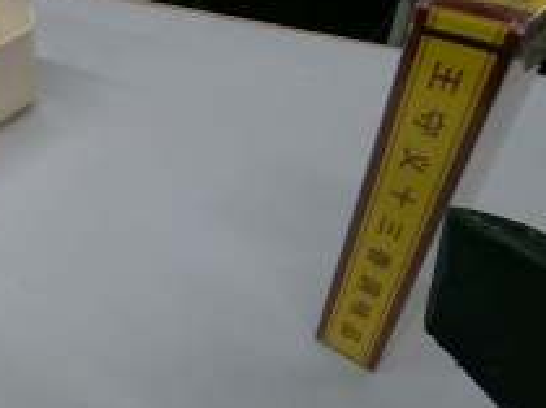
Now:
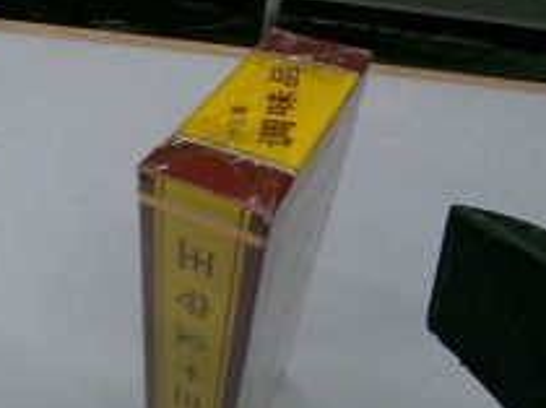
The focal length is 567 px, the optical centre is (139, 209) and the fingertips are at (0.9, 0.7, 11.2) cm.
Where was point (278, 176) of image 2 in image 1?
[526, 13]
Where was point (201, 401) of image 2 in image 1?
[404, 228]
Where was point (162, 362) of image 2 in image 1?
[379, 190]
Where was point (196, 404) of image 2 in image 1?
[398, 232]
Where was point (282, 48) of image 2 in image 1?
out of view
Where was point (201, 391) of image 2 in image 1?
[408, 216]
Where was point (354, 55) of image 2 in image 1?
out of view
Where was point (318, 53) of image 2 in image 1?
out of view
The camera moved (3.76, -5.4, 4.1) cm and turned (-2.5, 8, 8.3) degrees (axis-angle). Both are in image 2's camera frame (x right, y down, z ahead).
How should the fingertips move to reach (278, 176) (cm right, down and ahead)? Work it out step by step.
In image 1: (526, 13)
Lens distortion: small
Corrected for the turn = (526, 13) rotated by (2.5, -8, -8.3) degrees = (394, -44)
Disparity in y = -44 - 176 = -220 px
Pixels from centre = -44 - 209 = -253 px
Depth = (focal length * move down - pixels from centre * move ahead) / disparity = (567 * (-5.4) - (-253) * 4.1) / (-220) = (-3061.8 - (-1037.3)) / (-220) = -2024.5 / (-220) = 9.2 cm
Right of the camera = (x - centre x) * depth / focal length = (278 - 139) * 9.2 / 567 = 2.3 cm
Down from the camera = (y - centre y) * depth / focal length = (176 - 209) * 9.2 / 567 = -0.5 cm
From the fingertips = (right, down, depth) - fingertips = (2.3, -0.5, 9.2) - (0.9, 0.7, 11.2) = (1.4, -1.2, -2.0) cm
Would the fingertips close on that exact spot? maybe
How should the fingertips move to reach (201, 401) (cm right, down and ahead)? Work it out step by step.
In image 1: (404, 228)
Lens distortion: small
Corrected for the turn = (404, 228) rotated by (2.5, -8, -8.3) degrees = (312, 172)
Disparity in y = 172 - 401 = -229 px
Pixels from centre = 172 - 209 = -37 px
Depth = (focal length * move down - pixels from centre * move ahead) / disparity = (567 * (-5.4) - (-37) * 4.1) / (-229) = (-3061.8 - (-151.7)) / (-229) = -2910.1 / (-229) = 12.7 cm
Right of the camera = (x - centre x) * depth / focal length = (201 - 139) * 12.7 / 567 = 1.4 cm
Down from the camera = (y - centre y) * depth / focal length = (401 - 209) * 12.7 / 567 = 4.3 cm
From the fingertips = (right, down, depth) - fingertips = (1.4, 4.3, 12.7) - (0.9, 0.7, 11.2) = (0.5, 3.6, 1.5) cm
Would the fingertips close on that exact spot? no
